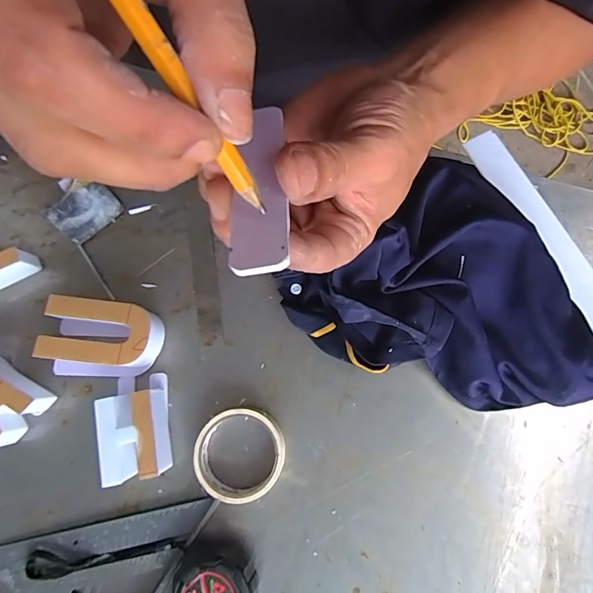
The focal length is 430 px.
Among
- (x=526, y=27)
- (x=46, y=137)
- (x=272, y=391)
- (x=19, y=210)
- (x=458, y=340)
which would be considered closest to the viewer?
(x=46, y=137)

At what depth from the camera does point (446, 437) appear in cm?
47.1

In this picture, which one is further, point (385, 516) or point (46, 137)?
point (385, 516)

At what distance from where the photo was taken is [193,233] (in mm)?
527

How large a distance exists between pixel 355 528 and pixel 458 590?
0.387 feet

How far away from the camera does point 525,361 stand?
43.2 cm

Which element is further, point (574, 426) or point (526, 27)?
point (574, 426)

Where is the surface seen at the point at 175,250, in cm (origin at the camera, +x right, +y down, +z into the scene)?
(-14.0, -5.6, 52.6)

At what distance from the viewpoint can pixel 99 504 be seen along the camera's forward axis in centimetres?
48.8

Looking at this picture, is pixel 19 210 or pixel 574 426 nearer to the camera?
pixel 574 426

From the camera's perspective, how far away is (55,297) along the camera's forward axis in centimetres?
47.8

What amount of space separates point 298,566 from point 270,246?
438 mm

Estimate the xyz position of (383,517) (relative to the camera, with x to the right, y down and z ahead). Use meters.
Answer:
(0.094, 0.233, 0.466)

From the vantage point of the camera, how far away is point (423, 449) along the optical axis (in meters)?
0.472

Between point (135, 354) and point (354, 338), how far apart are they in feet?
0.738

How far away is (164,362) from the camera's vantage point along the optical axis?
505 mm

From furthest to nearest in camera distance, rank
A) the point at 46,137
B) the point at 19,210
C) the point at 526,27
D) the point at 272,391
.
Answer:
the point at 19,210
the point at 272,391
the point at 526,27
the point at 46,137

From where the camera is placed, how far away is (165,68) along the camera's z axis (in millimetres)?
120

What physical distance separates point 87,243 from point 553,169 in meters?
1.395

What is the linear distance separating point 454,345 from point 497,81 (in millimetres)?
267

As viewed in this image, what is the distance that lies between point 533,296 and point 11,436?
568mm

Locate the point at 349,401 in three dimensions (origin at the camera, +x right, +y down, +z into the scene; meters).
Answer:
(0.060, 0.115, 0.483)

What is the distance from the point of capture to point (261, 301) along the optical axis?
0.508 m
